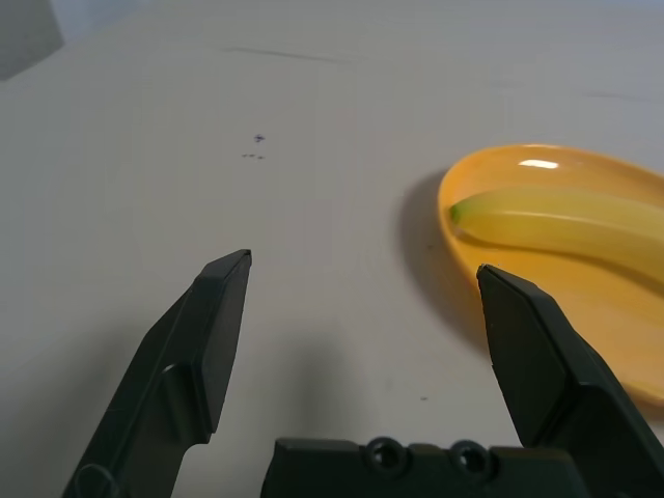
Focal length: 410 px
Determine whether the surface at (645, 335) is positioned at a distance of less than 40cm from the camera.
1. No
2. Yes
2. Yes

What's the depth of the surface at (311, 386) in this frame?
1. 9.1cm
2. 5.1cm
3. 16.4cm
3. 16.4cm

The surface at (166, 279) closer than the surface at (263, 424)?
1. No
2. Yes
1. No

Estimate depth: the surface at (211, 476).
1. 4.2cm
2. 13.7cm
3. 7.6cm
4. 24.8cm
2. 13.7cm

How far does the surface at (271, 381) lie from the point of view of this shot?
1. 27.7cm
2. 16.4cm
2. 16.4cm

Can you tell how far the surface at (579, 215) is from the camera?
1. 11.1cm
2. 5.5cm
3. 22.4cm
3. 22.4cm

